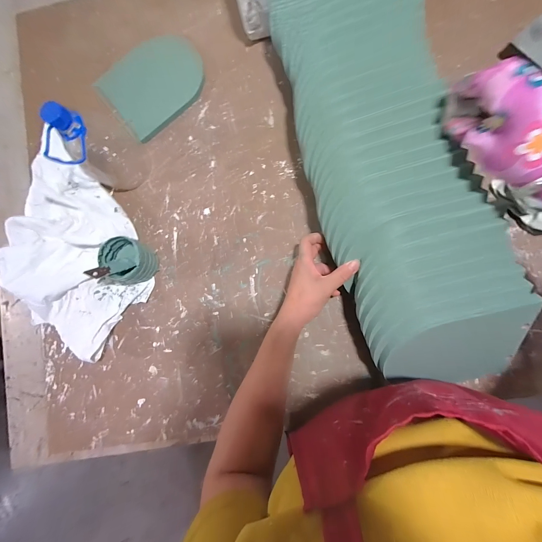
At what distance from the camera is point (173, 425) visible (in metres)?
0.410

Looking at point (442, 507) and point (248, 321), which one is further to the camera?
point (248, 321)

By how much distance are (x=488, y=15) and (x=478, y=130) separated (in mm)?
347

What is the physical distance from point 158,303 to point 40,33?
523mm

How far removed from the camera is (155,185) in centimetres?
44.0

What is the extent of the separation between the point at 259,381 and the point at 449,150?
14.15 inches

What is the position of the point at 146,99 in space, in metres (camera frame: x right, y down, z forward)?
(-0.222, -0.305, 0.447)

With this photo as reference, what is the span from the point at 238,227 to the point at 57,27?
0.487 metres

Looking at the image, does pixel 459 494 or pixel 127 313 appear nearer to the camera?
pixel 459 494

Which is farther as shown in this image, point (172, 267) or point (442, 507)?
point (172, 267)

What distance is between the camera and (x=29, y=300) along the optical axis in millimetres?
397

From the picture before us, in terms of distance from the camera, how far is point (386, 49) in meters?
0.321

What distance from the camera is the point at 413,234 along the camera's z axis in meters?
0.298

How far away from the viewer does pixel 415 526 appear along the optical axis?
159mm

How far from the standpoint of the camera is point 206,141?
435 mm

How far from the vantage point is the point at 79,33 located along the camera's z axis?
45.5cm

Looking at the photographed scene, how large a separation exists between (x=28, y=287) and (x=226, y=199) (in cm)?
33.7

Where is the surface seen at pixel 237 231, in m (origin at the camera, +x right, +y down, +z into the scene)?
(-0.057, -0.066, 0.419)

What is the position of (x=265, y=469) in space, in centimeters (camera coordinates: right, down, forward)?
(-0.7, 23.1, 29.2)

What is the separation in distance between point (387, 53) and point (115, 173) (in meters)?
0.450

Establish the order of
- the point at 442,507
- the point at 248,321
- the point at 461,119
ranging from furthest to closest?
the point at 248,321 > the point at 461,119 > the point at 442,507

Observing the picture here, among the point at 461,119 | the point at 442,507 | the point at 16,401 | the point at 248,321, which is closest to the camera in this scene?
the point at 442,507

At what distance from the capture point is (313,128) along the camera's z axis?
331 millimetres
